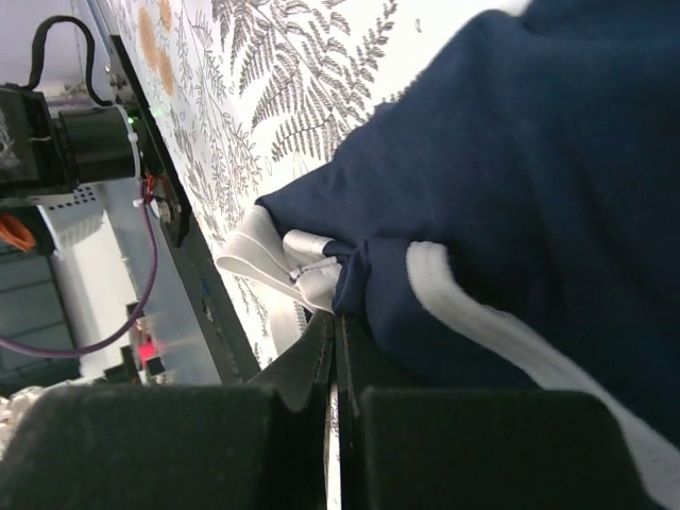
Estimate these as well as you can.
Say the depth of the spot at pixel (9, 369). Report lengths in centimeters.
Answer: 210
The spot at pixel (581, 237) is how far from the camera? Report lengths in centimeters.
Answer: 8
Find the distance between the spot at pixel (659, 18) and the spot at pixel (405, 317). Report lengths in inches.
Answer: 3
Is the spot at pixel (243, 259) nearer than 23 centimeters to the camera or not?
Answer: yep
